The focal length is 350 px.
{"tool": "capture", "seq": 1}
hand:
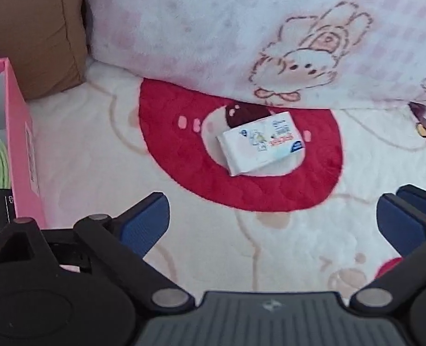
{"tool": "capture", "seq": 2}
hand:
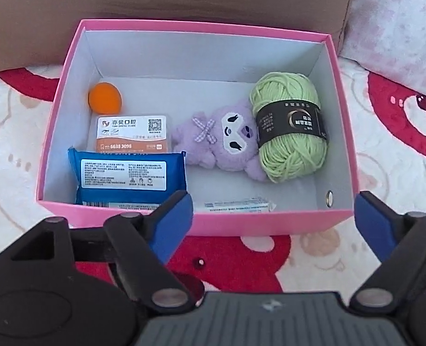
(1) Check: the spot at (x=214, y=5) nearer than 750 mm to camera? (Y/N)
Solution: Y.
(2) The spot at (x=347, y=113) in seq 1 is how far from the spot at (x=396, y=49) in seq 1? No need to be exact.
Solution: Approximately 104 mm.
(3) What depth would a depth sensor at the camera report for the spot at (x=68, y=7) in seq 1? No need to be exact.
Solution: Approximately 216 mm.
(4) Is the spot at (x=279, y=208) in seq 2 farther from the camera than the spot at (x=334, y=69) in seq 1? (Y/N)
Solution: Y.
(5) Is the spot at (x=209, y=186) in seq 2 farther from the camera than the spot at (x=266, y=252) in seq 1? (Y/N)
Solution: Y.
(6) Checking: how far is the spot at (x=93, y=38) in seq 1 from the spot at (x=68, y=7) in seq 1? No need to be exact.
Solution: Approximately 60 mm.
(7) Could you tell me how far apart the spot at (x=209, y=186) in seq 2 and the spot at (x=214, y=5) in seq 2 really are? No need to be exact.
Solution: Approximately 201 mm.
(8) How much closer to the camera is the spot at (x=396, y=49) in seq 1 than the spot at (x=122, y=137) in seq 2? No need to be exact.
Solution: 68 mm.
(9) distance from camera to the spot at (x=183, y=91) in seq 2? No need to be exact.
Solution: Approximately 436 mm.
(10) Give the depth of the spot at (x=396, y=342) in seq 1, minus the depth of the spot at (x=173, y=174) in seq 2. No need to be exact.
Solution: -310 mm.
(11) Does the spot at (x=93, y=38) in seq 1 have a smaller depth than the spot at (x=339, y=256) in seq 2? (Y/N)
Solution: Y.
